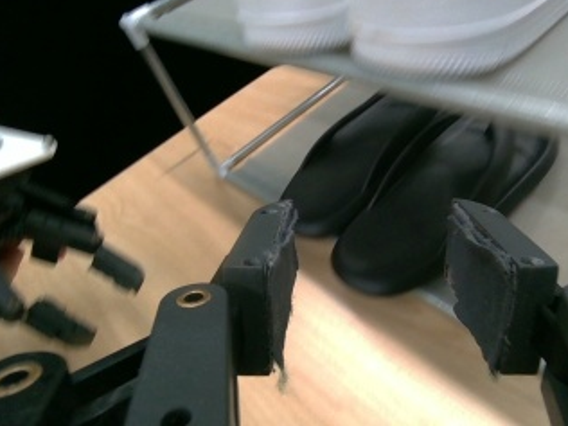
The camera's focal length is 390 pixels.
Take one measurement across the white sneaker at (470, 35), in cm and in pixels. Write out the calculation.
Real size: about 8.8 cm
Endpoints: (353, 35), (541, 35)
Size in the image = 541 - 353 = 188 px
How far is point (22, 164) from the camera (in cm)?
24.7
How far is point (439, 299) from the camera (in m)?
0.31
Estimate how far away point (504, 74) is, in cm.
16.9
